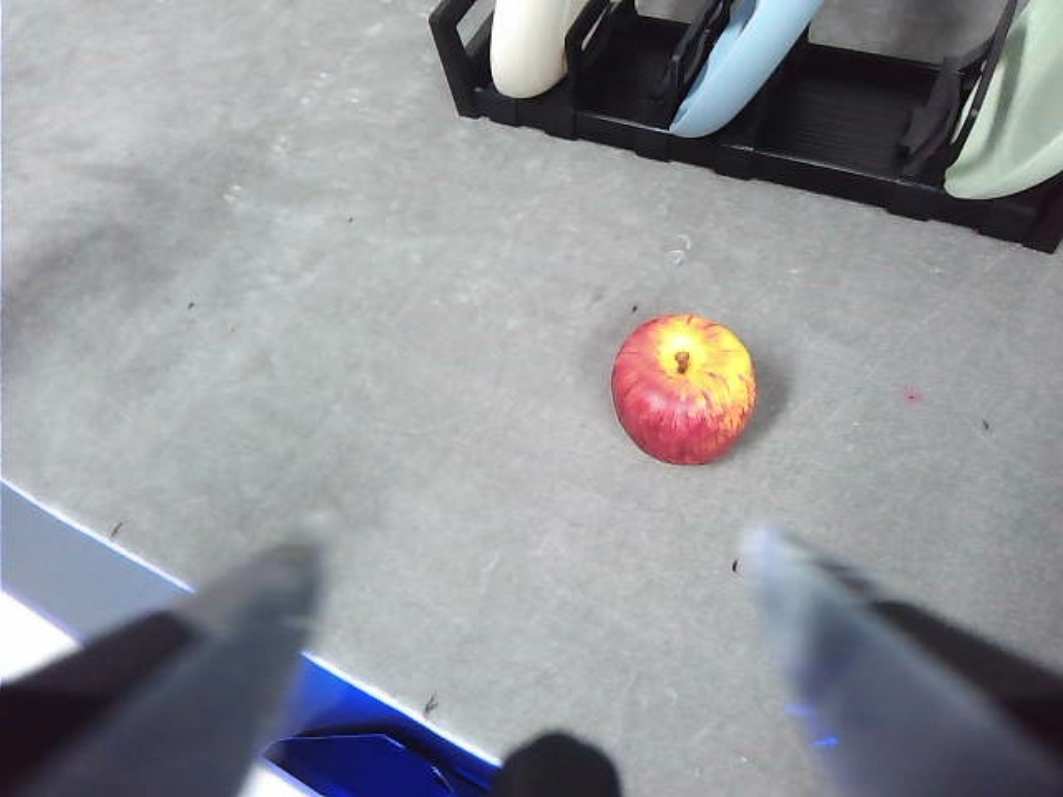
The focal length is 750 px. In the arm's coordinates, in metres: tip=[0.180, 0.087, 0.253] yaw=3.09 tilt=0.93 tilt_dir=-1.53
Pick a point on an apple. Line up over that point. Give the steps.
Apple: at (685, 381)
Spot straight below the gripper: (606, 736)
Gap right in the image ≈ 0.047 m
Gap up in the image ≈ 0.145 m
Image right, in the arm's axes = (cos(yaw), sin(yaw)) = (cos(3.09), sin(3.09)) = (-0.999, 0.052)
Image up, in the arm's axes = (-sin(yaw), cos(yaw)) = (-0.052, -0.999)
Move = gap right × image right + gap up × image up = 0.047 × (-0.999, 0.052) + 0.145 × (-0.052, -0.999) = (-0.054, -0.142) m
Target = tip + move = (0.180, 0.087) + (-0.054, -0.142) = (0.126, -0.055) m
Distance to move = √((-0.054)² + (-0.142)²) = 0.152 m
Lined up to begin with (within 0.02 m)? 0.152 ≥ 0.02, so no
